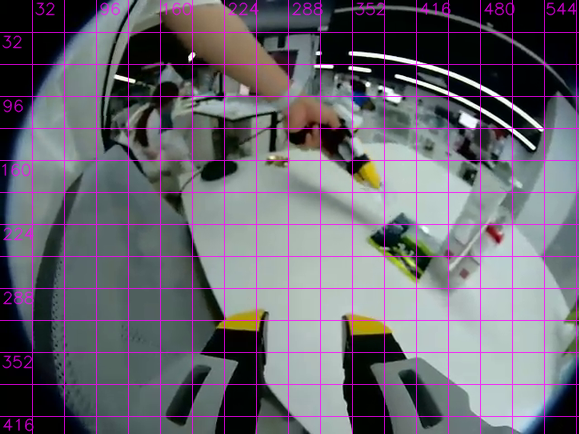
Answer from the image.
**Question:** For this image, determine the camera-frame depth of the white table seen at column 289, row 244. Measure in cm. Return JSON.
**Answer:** {"result_cm": 29.4}

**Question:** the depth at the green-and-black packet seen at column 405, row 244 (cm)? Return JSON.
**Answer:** {"result_cm": 31.5}

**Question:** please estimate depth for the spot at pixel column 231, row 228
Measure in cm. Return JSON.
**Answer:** {"result_cm": 30.5}

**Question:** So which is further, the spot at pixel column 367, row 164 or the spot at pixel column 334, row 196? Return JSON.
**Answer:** {"result": "spot at pixel column 334, row 196"}

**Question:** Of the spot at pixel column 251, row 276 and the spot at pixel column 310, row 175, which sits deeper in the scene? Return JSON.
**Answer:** {"result": "spot at pixel column 310, row 175"}

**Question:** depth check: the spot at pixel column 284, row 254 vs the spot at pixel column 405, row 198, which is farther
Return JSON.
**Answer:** {"result": "spot at pixel column 405, row 198"}

